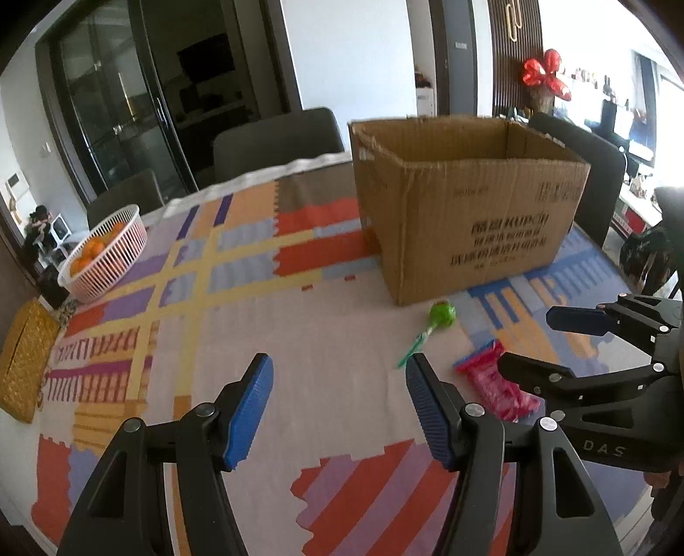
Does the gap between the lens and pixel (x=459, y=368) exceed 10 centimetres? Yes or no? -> Yes.
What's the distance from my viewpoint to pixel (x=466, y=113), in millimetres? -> Approximately 2625 millimetres.
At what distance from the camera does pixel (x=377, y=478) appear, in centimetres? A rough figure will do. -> Approximately 16 centimetres.
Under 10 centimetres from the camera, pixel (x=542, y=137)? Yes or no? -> No.
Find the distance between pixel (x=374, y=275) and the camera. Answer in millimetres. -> Approximately 307 millimetres.
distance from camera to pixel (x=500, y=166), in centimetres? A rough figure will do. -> Approximately 16 centimetres.
